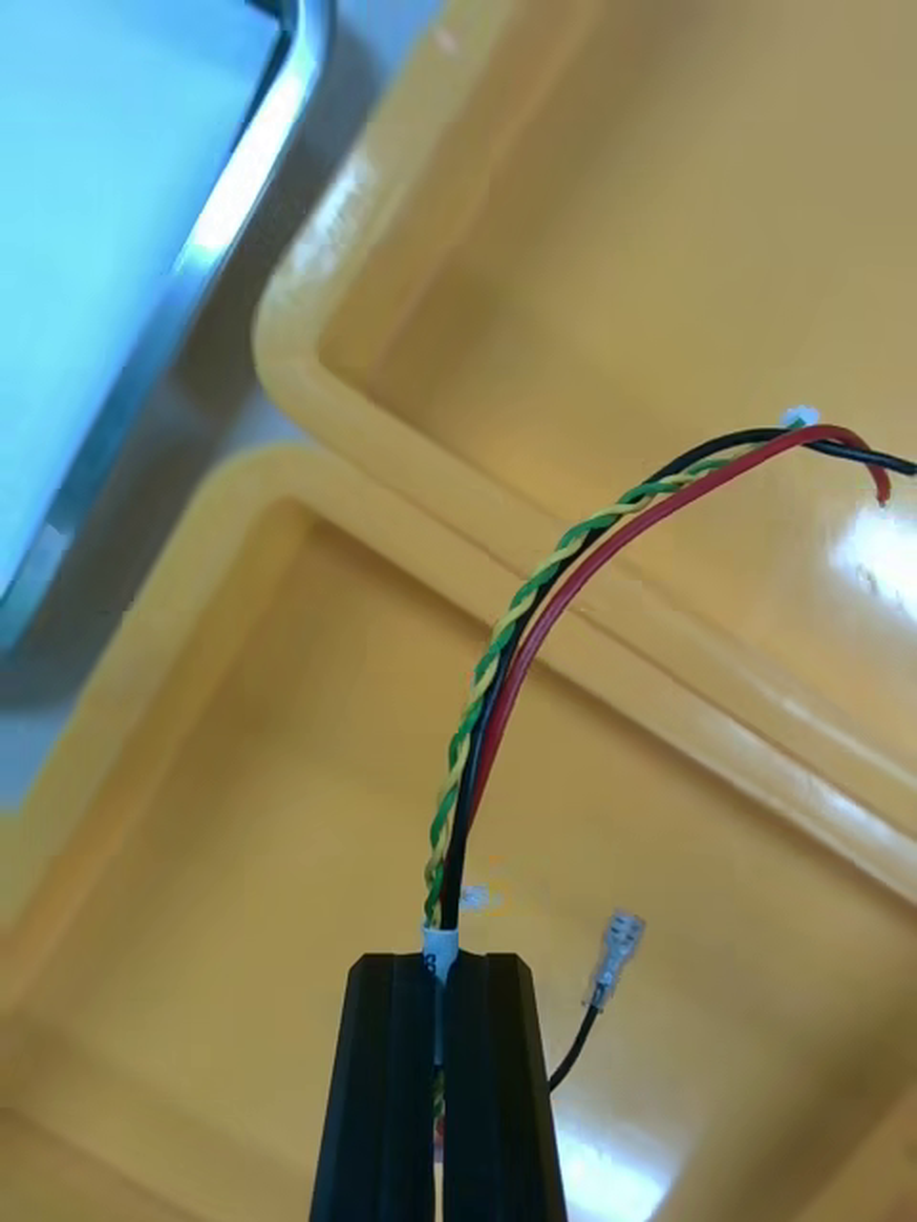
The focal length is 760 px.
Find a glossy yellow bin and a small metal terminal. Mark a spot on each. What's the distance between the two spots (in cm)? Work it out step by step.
Glossy yellow bin: pixel (277, 722), depth ≈ 26.4 cm
Small metal terminal: pixel (621, 940), depth ≈ 27.3 cm
Offset in the image plane ≈ 14.7 cm
Depth offset = 27.3 - 26.4 = 0.9 cm
Total distance = √(offset in the image plane² + depth offset²) = √(14.7² + 0.9²) = 14.7 cm
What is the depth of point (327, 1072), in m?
0.284
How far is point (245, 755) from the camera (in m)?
0.266
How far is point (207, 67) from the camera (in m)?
0.231
